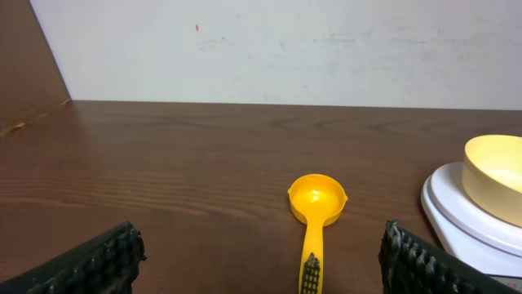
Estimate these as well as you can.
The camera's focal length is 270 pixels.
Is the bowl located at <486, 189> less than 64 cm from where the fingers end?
Yes
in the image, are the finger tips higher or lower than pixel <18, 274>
Higher
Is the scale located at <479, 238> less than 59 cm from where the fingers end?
Yes
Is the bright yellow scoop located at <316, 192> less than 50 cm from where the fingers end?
Yes
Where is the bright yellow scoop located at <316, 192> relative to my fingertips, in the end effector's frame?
6.6 cm to the right; 12.4 cm down; 20.3 cm forward
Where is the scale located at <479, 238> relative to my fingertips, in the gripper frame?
21.2 cm to the right; 12.0 cm down; 12.1 cm forward
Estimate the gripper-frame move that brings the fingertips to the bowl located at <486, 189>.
22.0 cm to the right; 7.8 cm down; 14.3 cm forward
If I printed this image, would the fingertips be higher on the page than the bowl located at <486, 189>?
No
